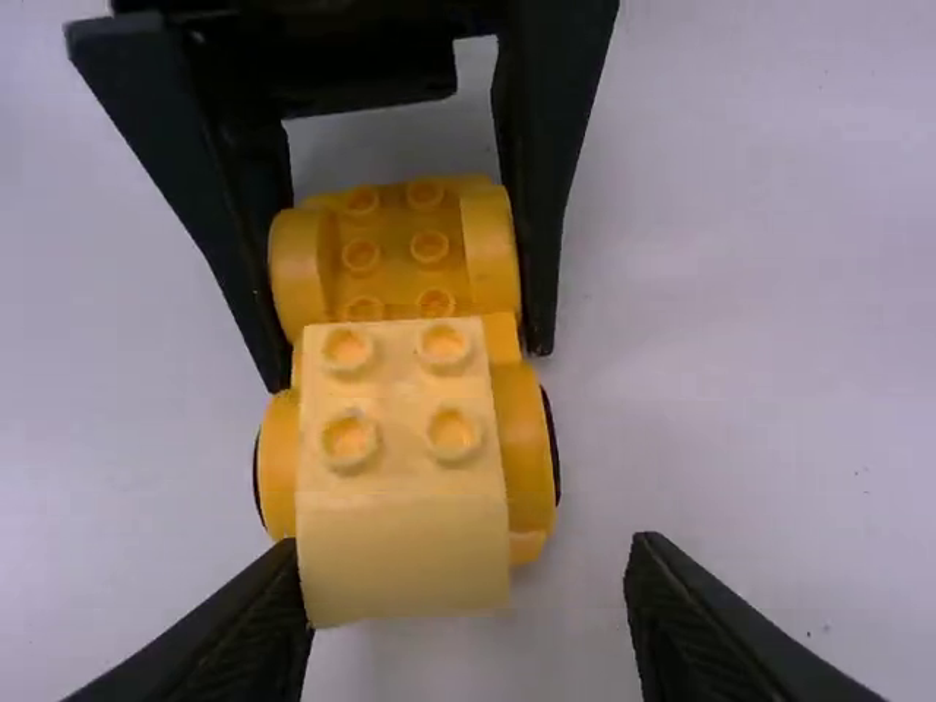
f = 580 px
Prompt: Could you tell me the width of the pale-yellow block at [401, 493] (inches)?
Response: 1.3 in

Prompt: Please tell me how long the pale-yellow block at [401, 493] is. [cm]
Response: 5.1 cm

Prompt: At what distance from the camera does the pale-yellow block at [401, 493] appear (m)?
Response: 0.091 m

